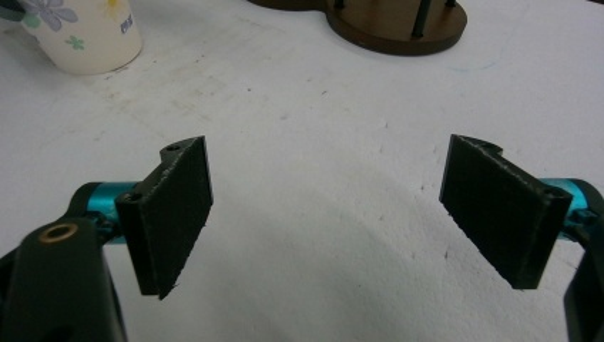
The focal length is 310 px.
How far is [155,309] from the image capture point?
0.347ft

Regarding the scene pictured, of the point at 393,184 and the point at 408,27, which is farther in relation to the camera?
the point at 408,27

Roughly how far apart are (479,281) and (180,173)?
113mm

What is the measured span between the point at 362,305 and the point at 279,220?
0.150ft

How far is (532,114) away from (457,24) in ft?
0.29

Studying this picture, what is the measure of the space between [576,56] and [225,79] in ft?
0.82

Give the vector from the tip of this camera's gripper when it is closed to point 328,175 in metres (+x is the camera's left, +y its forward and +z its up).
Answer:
(-0.004, 0.033, 0.004)

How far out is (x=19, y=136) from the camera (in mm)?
154

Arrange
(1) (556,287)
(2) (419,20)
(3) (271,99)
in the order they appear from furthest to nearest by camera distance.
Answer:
(2) (419,20) → (3) (271,99) → (1) (556,287)

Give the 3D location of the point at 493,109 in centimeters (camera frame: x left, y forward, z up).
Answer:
(-11.3, 18.2, 3.6)

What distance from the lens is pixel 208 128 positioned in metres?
0.16

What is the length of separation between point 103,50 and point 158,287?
0.17 m

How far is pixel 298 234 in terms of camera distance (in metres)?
0.13

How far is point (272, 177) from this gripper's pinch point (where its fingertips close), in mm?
38

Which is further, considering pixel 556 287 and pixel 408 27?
pixel 408 27

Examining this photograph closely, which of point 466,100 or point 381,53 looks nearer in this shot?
point 466,100

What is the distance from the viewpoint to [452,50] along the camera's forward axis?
0.727 ft

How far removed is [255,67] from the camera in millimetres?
199

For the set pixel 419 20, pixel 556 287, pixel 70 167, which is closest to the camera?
pixel 556 287

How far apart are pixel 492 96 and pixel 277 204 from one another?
0.15m

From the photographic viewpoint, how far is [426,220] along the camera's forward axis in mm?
132

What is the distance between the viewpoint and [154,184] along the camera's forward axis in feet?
0.23

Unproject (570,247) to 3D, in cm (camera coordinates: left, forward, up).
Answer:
(-10.9, 12.5, -3.1)

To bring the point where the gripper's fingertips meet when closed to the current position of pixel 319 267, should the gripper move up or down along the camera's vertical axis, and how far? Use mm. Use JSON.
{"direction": "down", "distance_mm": 30}

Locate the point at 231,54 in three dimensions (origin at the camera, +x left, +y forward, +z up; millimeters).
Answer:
(47, 207, 78)

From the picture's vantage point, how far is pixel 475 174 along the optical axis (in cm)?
8.9

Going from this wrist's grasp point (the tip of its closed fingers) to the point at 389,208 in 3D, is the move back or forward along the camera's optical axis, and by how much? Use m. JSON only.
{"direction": "forward", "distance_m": 0.023}
